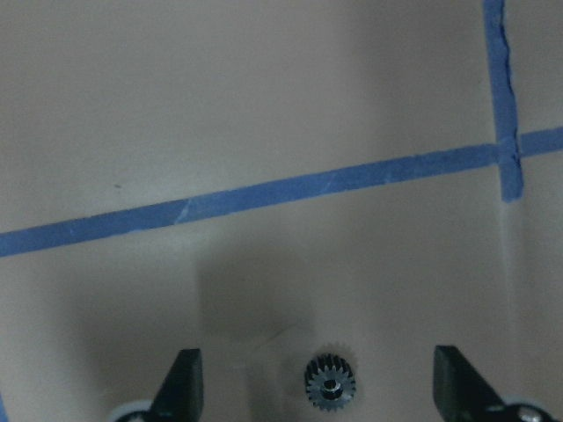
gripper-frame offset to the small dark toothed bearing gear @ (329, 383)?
0.008 m right, 0.020 m down and 0.018 m forward.
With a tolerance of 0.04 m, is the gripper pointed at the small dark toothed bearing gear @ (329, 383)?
Yes.
